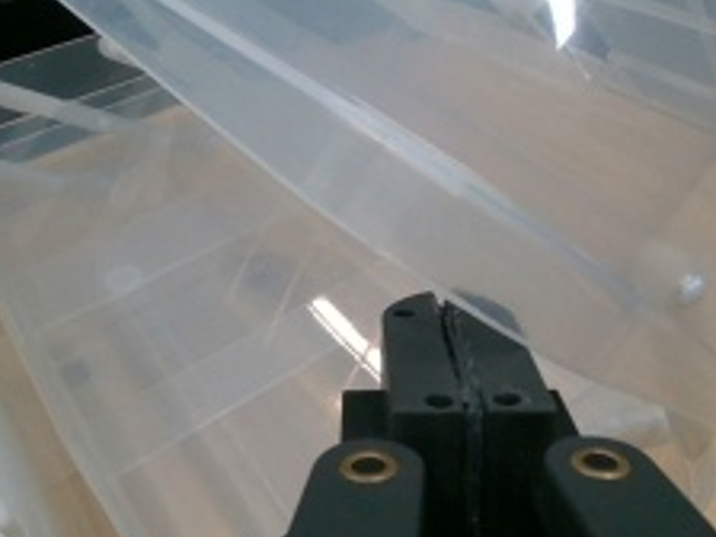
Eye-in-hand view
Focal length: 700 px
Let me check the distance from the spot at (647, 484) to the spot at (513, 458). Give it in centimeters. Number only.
1.6
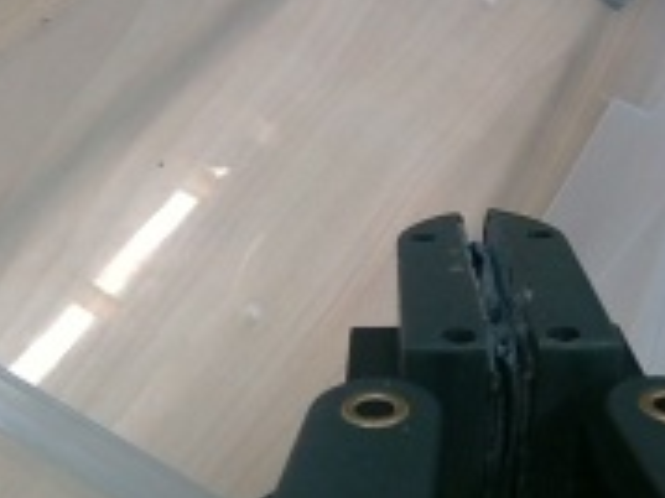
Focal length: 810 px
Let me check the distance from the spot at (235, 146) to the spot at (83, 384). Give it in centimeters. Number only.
8.4
